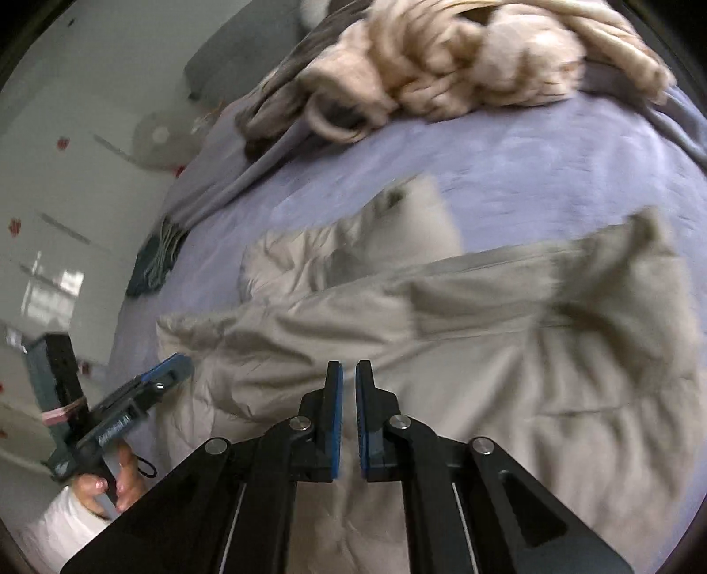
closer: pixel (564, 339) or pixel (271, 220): Pixel (564, 339).
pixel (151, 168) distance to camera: 1514 millimeters.
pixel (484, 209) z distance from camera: 191 millimeters.
